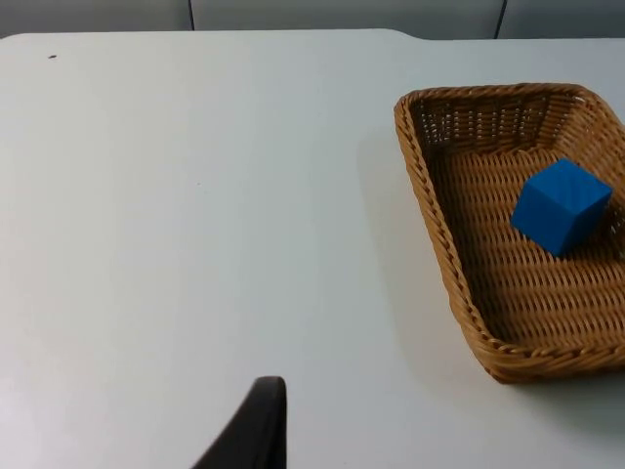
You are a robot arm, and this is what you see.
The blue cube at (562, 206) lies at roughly 0.467m from the camera.
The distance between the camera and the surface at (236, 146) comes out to 0.604m.
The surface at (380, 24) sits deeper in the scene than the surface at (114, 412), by 0.384m.
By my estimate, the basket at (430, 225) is 0.455m from the camera.
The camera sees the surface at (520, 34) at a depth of 0.811m.
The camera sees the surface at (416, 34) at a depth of 0.810m.
